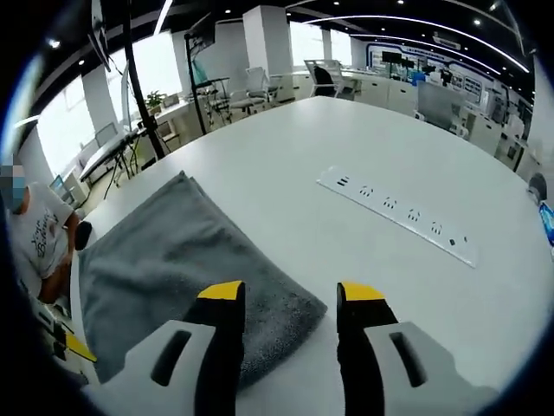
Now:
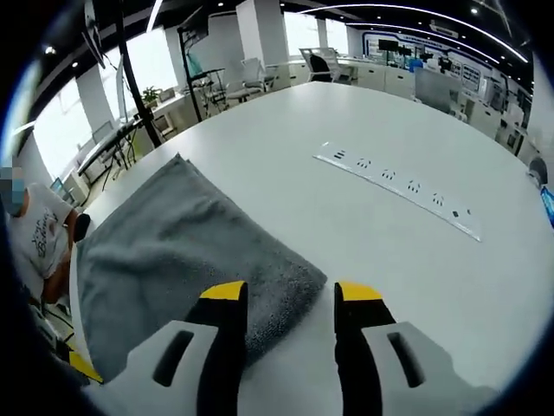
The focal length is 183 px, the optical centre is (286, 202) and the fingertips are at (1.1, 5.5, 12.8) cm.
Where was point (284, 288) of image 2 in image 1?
[288, 317]
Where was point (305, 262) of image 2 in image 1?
[308, 294]
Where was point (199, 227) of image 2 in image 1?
[204, 251]
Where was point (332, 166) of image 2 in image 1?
[334, 193]
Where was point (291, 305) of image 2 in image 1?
[294, 332]
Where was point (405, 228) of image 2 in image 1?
[403, 258]
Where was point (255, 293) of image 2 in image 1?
[261, 319]
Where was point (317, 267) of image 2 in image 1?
[319, 299]
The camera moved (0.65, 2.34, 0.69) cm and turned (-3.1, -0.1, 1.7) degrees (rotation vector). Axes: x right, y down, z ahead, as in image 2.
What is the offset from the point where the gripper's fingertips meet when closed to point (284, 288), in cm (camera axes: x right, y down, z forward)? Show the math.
Same point in image 1: (288, 317)
Lens distortion: too large to triangulate
Depth ≈ 14.3 cm
Right of the camera ≈ -0.2 cm
Down from the camera ≈ 7.3 cm
Offset = (right, down, depth) - fingertips = (-0.2, 7.3, 14.3) - (1.1, 5.5, 12.8) = (-1.3, 1.8, 1.5) cm
Would the fingertips close on that exact spot? no
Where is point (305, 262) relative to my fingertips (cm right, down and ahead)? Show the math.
Same point in image 1: (308, 294)
Lens distortion: too large to triangulate
Depth ≈ 15.8 cm
Right of the camera ≈ 1.8 cm
Down from the camera ≈ 5.4 cm
Offset = (right, down, depth) - fingertips = (1.8, 5.4, 15.8) - (1.1, 5.5, 12.8) = (0.7, -0.1, 3.0) cm
Would the fingertips close on that exact spot? no
